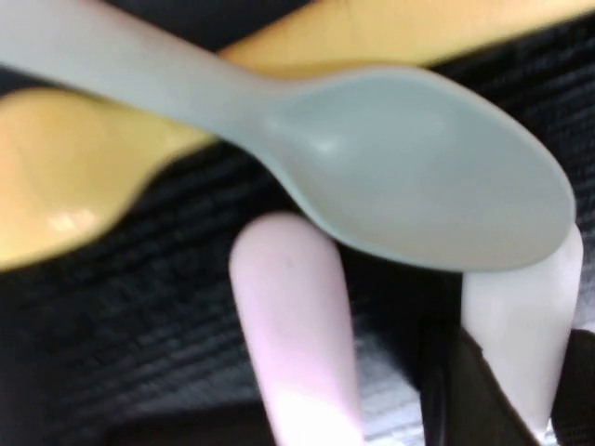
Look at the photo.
3D dist the spot at [205, 219] to the spot at [492, 385] - 0.063 m.
depth of the spot at [22, 359] - 0.125 m.
the spot at [373, 341] observed depth - 0.125 m.
the spot at [117, 324] distance from viewpoint - 0.122 m.
the spot at [101, 337] depth beyond the spot at [492, 385] - 0.035 m.
point-to-point distance the spot at [22, 359]–the spot at [117, 324] - 0.023 m.
depth of the spot at [126, 414] - 0.129 m.
the spot at [126, 414] to the spot at [373, 341] straight line - 0.059 m.
